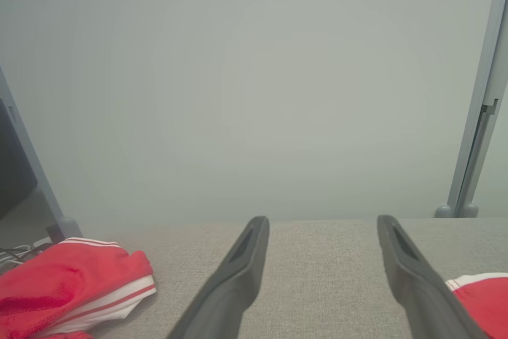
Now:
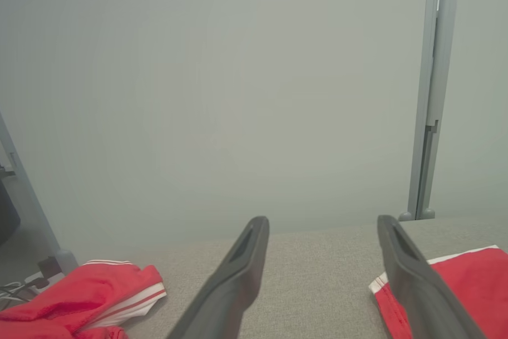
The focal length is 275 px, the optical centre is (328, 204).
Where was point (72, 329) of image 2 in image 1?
[19, 336]
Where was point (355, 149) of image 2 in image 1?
[395, 127]
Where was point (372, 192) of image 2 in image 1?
[409, 180]
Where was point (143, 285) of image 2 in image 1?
[126, 278]
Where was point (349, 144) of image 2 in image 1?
[389, 121]
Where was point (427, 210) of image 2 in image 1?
[469, 205]
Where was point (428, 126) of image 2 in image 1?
[484, 106]
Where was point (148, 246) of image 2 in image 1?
[156, 220]
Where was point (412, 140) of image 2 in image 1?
[463, 122]
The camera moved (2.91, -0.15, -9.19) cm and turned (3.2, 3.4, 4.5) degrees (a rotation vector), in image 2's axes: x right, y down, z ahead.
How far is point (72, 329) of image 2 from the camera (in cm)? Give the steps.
Match in image 1: (19, 336)
Lens distortion: too large to triangulate
Estimated depth ≈ 24.6 cm
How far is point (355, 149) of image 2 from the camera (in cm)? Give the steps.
Match in image 1: (395, 127)
Lens distortion: small
Corrected for the turn = (395, 127) rotated by (-3.2, -3.4, -4.5) degrees = (372, 140)
Disparity in x = 372 - 355 = 17 px
Pixels from centre = 372 - 328 = 44 px
Depth = (focal length * move right - pixels from centre * move ahead) / disparity = (275 * 2.91 - 44 * (-9.19)) / 17 = (800.25 - (-404.36)) / 17 = 1204.61 / 17 = 70.9 cm
